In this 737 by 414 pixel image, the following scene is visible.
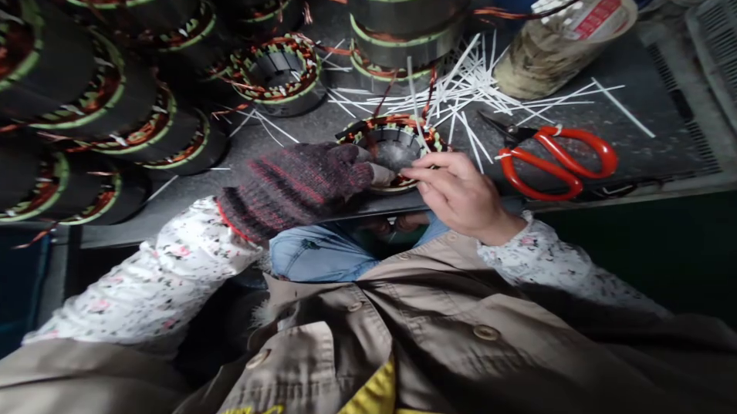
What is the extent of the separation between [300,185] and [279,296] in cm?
41.4

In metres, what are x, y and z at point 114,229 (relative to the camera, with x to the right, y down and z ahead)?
(-0.358, 0.043, 0.318)

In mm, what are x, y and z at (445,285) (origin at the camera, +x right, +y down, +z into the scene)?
(111, 153, 358)

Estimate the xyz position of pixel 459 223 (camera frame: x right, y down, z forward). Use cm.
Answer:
(8.8, 2.2, 24.1)

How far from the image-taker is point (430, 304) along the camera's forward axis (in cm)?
25.8

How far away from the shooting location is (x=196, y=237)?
0.167 metres

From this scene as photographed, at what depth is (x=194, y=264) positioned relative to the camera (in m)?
0.175

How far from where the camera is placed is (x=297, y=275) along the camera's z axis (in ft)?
1.468

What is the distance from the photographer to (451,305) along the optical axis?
244mm

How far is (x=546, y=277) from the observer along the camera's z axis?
9.66 inches

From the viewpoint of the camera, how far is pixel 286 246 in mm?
469

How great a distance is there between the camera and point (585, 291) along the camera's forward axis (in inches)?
9.41

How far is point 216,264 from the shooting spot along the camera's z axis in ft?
0.597

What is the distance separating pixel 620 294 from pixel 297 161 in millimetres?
326

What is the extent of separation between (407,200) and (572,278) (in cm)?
18.8

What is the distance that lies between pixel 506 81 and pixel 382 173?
249 millimetres

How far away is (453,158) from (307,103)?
0.216m

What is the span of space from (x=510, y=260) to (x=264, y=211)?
0.239m
